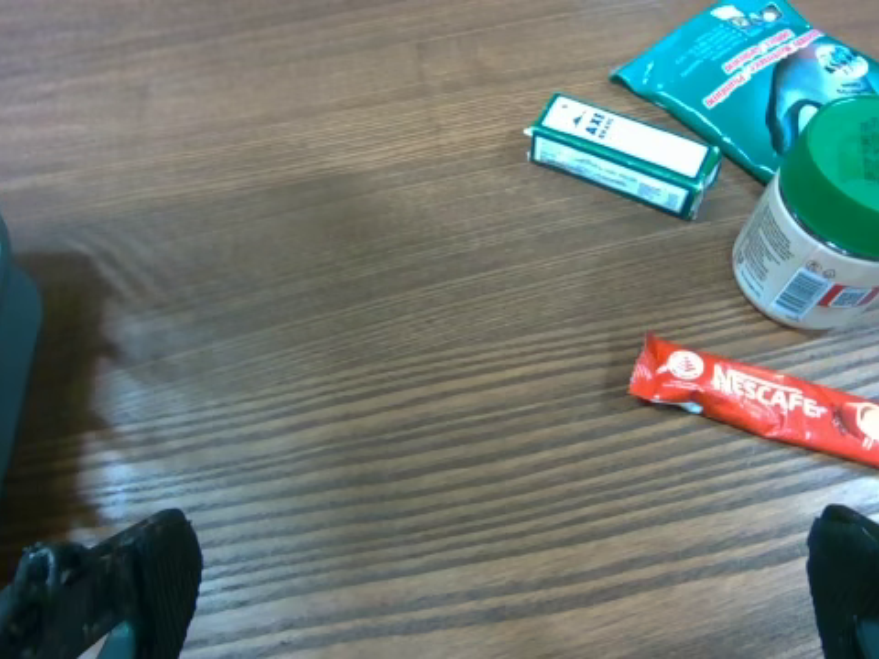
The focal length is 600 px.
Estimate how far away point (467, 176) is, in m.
0.320
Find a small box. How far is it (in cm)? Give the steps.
Position in the image: (597, 145)
Opposite edges: (534, 125), (708, 186)
Span in pixels = √((708 - 534)² + (186 - 125)²) = 184 px
True span ≈ 9.3 cm
Depth = focal length × true span / span in pixels = 600 × 9.3 / 184 = 30.3 cm
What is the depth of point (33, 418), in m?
0.248
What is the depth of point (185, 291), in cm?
28.0
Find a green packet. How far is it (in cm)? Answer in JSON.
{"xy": [748, 70], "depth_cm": 34.6}
